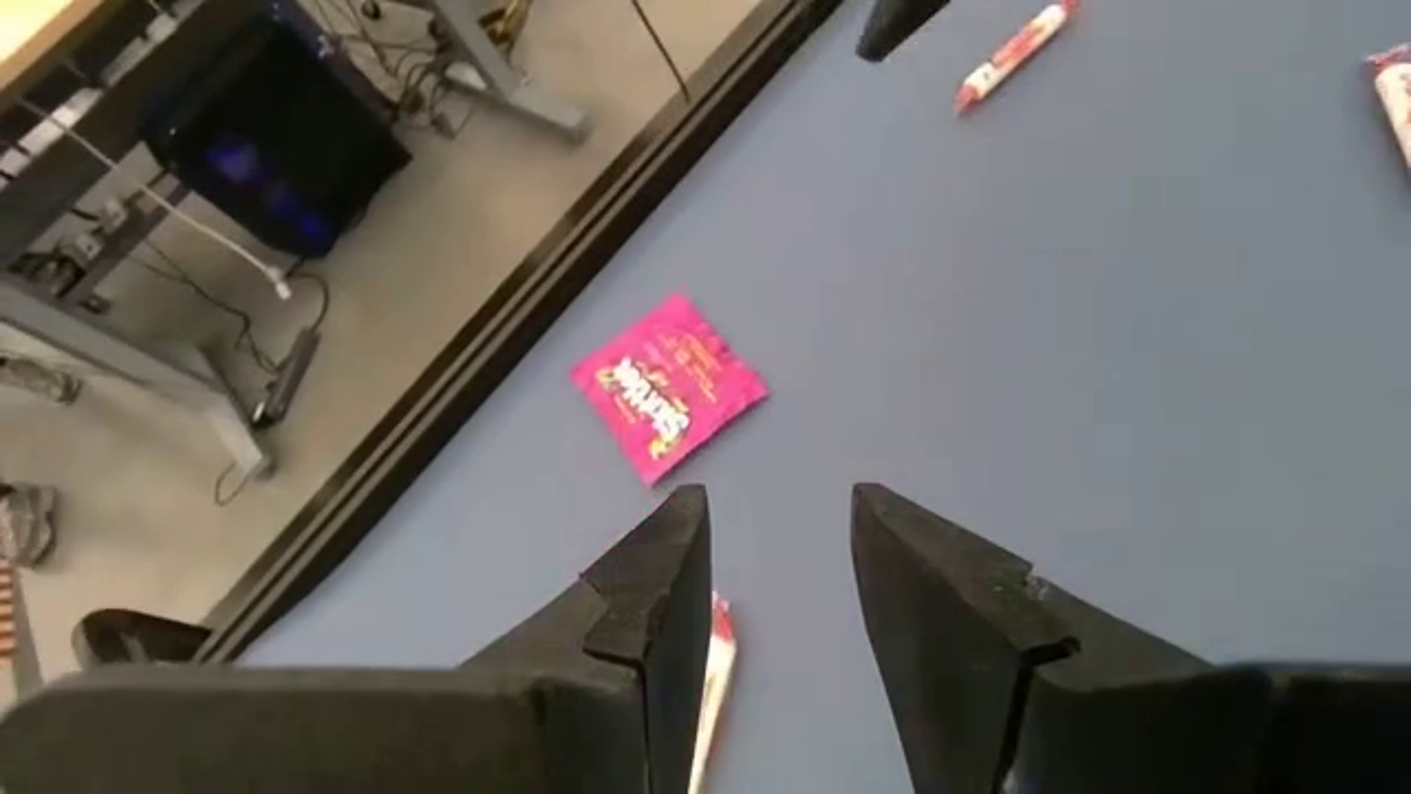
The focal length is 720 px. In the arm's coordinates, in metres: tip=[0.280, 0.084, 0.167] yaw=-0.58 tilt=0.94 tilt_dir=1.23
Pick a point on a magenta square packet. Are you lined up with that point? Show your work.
Magenta square packet: at (664, 382)
Where the gripper would land if lowered vertically: (900, 709)
Offset right in the picture: about -0.094 m
Offset up in the picture: about 0.157 m
Picture right, in the arm's axes = (cos(yaw), sin(yaw)) = (cos(-0.58), sin(-0.58)) = (0.836, -0.548)
Picture up, in the arm's axes = (-sin(yaw), cos(yaw)) = (0.548, 0.836)
Move = offset right * picture right + offset up * picture up = -0.094 * (0.836, -0.548) + 0.157 * (0.548, 0.836) = (0.007, 0.183) m
New position = tip + move = (0.280, 0.084) + (0.007, 0.183) = (0.287, 0.267) m
Length of the move = sqrt(0.007^2 + 0.183^2) = 0.183 m
Lined up (within 0.02 m)? 0.183 >= 0.02, so no
